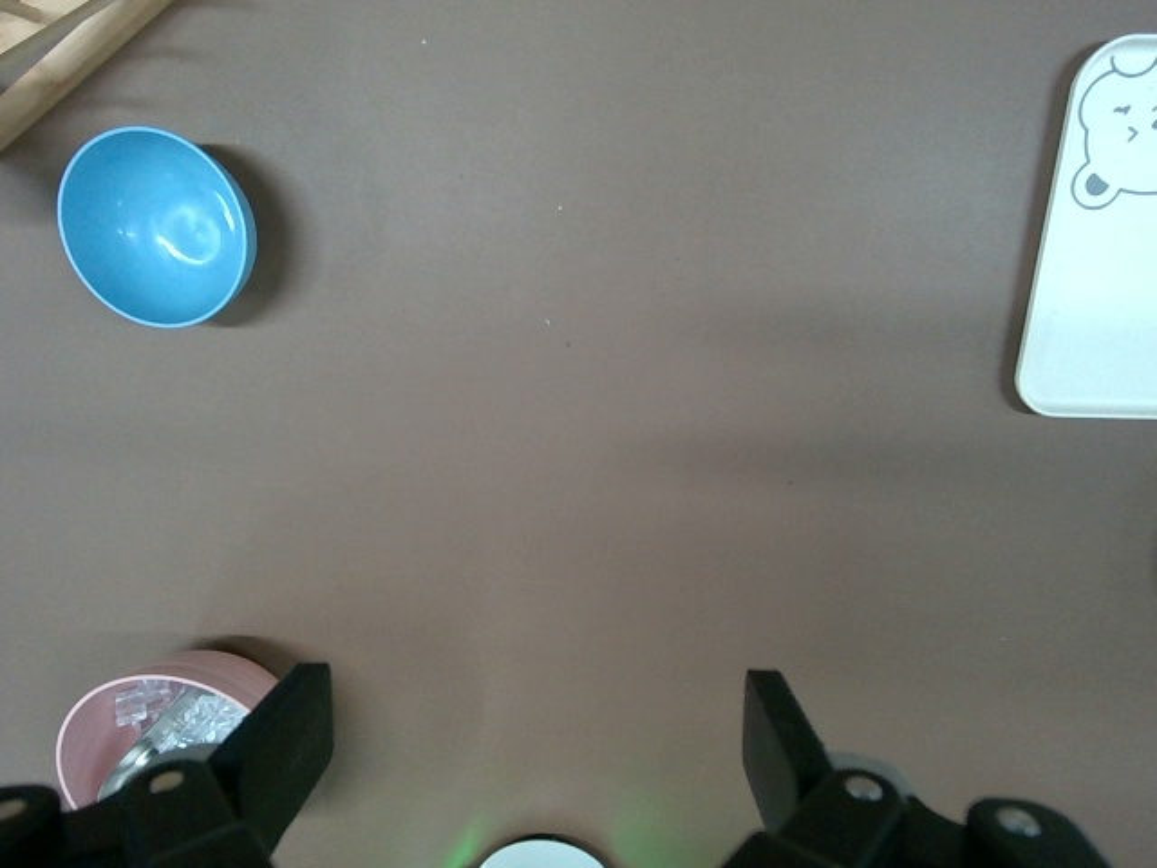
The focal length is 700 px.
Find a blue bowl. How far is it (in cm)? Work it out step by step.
Pixel: (158, 234)
Endpoints: (90, 289), (215, 164)
Span in pixels = √((215 - 90)² + (289 - 164)²) = 177 px
Physical span ≈ 13.1 cm
Distance = focal length × physical span / span in pixels = 700 × 13.1 / 177 = 51.8 cm
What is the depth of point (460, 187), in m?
0.527
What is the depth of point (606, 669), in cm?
63.4
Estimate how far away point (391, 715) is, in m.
0.654
